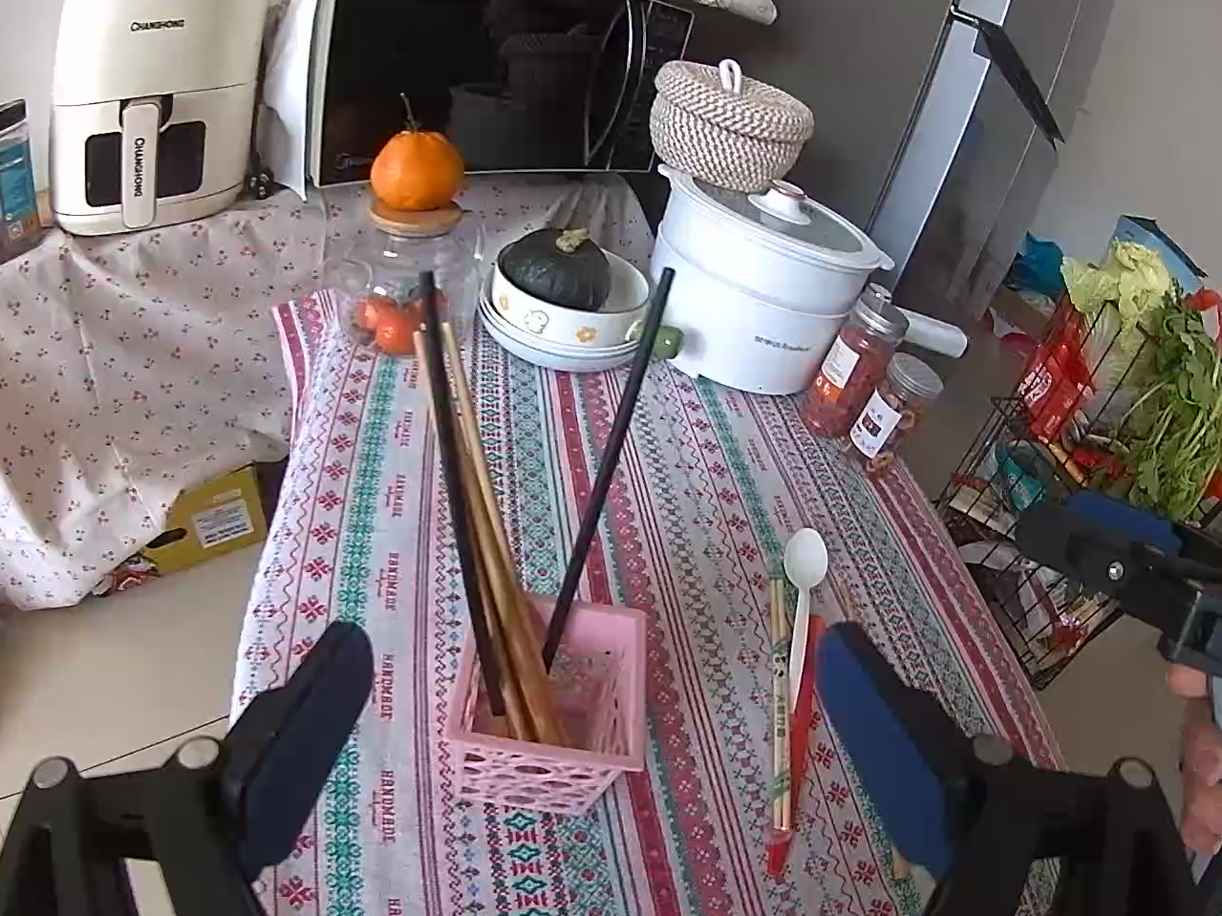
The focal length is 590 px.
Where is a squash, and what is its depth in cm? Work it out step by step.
Pixel: (561, 267)
Edges: (500, 269), (610, 269)
Apparent size = 610 - 500 = 110 px
Physical size ≈ 10.0 cm
Depth = focal length · physical size / apparent size = 590 · 10.0 / 110 = 53.6 cm
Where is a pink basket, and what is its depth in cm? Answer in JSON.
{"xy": [598, 669], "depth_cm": 27.9}
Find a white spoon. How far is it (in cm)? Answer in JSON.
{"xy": [805, 561], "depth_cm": 42.9}
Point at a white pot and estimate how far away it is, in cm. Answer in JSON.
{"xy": [773, 267], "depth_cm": 48.0}
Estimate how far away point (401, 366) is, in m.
0.499
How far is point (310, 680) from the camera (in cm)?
8.5
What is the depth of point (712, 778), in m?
0.300
